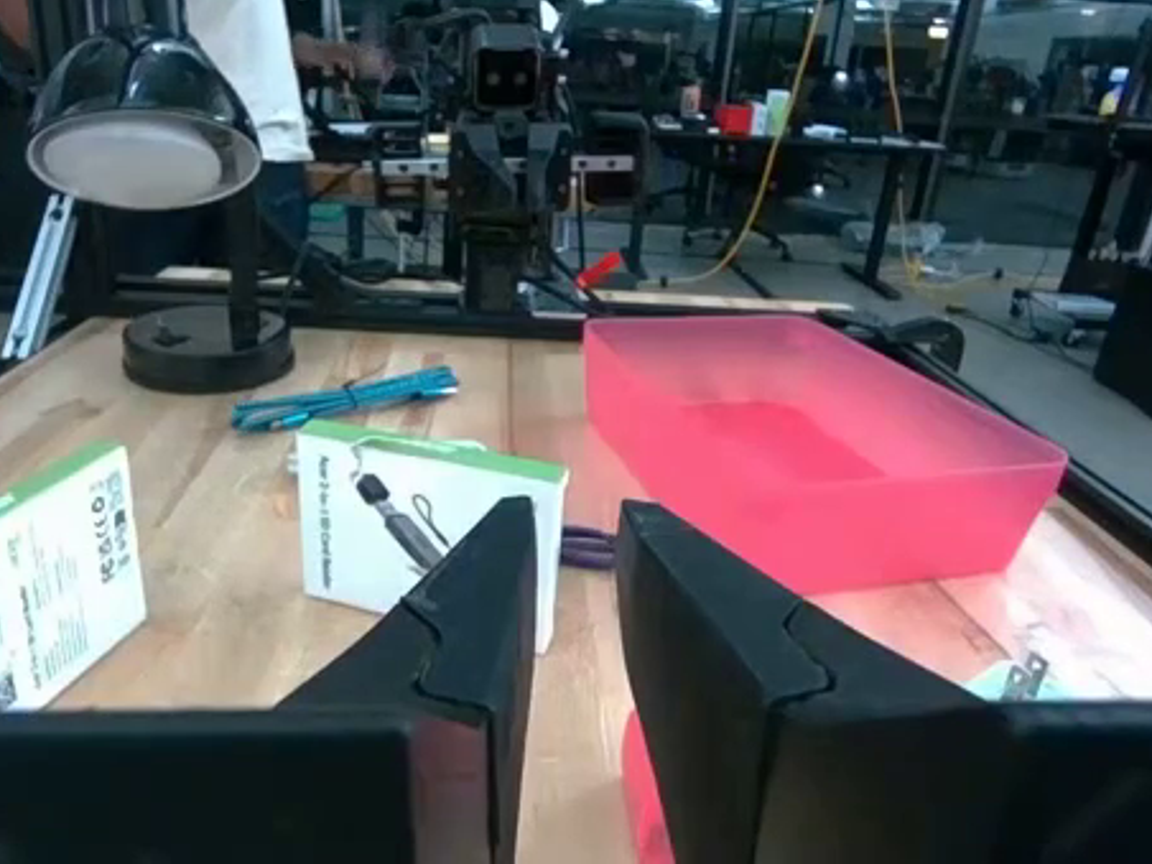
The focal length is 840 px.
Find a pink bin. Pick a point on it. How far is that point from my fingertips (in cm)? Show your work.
Where the fingertips would meet: at (595, 549), depth ≈ 10.9 cm
Pink bin: at (860, 444), depth ≈ 57.1 cm
Ahead = object depth - fingertip depth = 57.1 - 10.9 = 46.2 cm
Right of the fingertips ≈ 22.6 cm
Down from the fingertips ≈ 0.7 cm
Total distance = √(ahead² + right² + down²) = √(46.2² + 22.6² + 0.7²) = 51.4 cm
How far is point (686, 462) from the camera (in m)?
0.444
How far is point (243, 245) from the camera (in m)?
0.641
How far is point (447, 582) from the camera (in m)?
0.081
